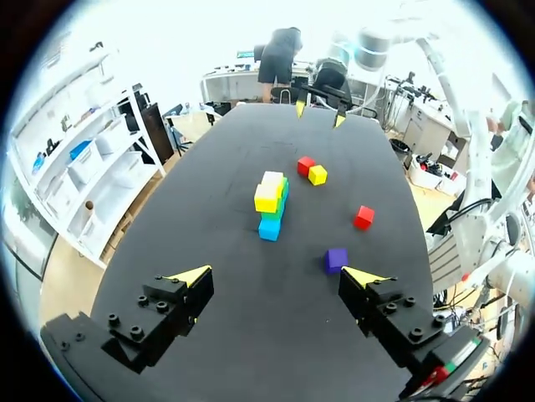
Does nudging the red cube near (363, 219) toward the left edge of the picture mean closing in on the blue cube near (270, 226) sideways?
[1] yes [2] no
1
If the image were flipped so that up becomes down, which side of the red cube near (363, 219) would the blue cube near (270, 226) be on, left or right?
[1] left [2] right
1
